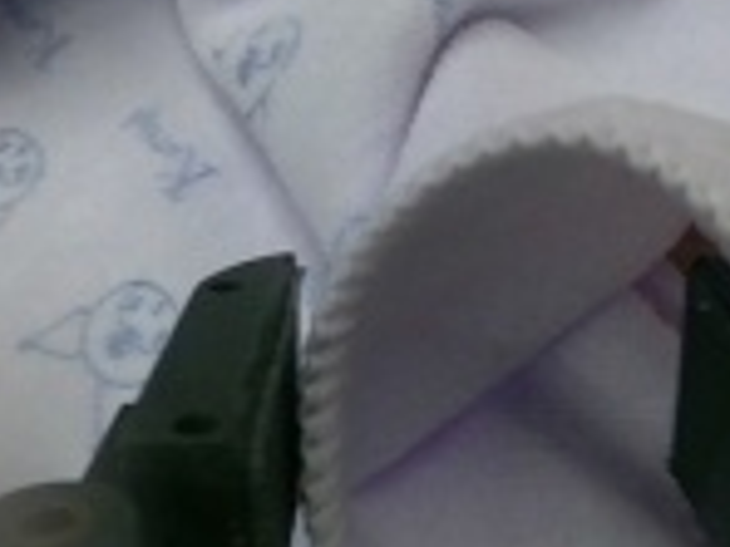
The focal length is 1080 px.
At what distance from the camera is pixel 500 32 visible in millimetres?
168

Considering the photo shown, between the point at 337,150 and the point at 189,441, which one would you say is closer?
the point at 189,441

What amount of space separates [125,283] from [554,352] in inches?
2.97

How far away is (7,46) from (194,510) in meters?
0.17

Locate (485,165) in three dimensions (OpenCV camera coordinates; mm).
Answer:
(12, -11, 107)

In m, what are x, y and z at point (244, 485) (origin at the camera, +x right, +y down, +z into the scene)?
(-0.008, 0.014, 0.073)

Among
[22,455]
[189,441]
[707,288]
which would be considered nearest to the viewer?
[189,441]

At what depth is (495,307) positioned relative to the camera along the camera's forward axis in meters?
0.12

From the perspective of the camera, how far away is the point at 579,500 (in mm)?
118

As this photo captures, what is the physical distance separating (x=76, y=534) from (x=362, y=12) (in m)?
0.13

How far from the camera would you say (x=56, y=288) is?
0.18 m

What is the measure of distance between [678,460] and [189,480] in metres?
0.05

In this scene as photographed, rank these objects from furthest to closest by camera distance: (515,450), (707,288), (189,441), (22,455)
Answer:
(22,455) → (515,450) → (707,288) → (189,441)

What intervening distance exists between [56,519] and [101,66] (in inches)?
5.86

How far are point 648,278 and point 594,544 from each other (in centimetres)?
3.6

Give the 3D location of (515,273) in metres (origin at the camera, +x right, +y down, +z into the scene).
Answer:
(0.017, 0.000, 0.118)

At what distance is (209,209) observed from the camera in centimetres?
17.7

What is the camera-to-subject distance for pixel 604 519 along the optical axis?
11.5cm

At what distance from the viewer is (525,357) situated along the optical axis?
0.13 meters

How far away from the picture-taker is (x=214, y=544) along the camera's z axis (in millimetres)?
74

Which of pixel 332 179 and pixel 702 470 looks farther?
pixel 332 179

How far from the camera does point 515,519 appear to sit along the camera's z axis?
0.386ft
